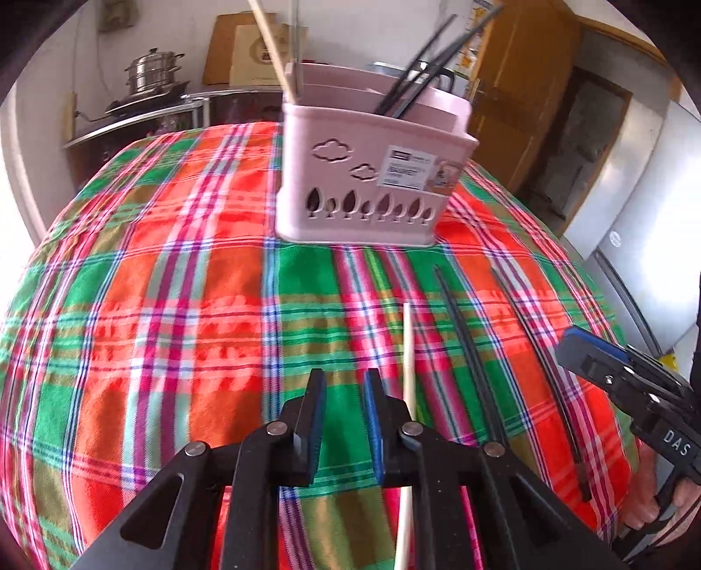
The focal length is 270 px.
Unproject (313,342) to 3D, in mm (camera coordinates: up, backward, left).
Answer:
(-21, -159, 20)

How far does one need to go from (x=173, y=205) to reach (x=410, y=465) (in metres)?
0.28

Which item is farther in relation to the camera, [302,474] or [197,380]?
[197,380]

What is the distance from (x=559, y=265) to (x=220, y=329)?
0.41 metres

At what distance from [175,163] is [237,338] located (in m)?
0.31

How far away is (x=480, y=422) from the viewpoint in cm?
14.3

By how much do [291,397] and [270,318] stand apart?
0.05m

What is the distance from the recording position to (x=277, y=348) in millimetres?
152

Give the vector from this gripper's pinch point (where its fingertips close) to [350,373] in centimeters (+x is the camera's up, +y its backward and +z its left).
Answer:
(-0.3, -2.0, -0.2)

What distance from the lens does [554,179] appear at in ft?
8.05

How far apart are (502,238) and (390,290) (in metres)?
0.20

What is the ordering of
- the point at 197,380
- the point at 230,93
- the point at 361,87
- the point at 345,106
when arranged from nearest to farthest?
the point at 197,380 → the point at 345,106 → the point at 361,87 → the point at 230,93

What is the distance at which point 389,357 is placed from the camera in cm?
16.1

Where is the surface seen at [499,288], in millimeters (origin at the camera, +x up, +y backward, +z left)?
(17, -224, -143)

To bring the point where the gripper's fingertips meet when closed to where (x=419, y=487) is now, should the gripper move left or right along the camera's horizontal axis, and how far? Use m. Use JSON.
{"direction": "right", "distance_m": 0.019}

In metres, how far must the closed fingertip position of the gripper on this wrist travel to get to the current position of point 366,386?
0.03

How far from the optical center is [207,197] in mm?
229

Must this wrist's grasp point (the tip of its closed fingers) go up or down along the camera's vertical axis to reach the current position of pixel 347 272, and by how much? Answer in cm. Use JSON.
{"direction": "up", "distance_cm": 6.0}

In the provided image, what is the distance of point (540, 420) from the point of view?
148 mm

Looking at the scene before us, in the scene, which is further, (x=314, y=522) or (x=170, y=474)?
(x=314, y=522)

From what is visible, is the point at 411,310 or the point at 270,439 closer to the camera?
the point at 270,439

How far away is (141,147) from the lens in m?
0.32

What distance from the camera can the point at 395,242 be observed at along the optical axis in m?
0.23

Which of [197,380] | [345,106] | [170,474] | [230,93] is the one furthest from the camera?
[230,93]

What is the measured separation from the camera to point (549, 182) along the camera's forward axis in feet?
8.12

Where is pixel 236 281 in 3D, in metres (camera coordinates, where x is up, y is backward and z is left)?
(0.018, -0.173, 0.076)

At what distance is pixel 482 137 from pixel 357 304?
4.870 feet
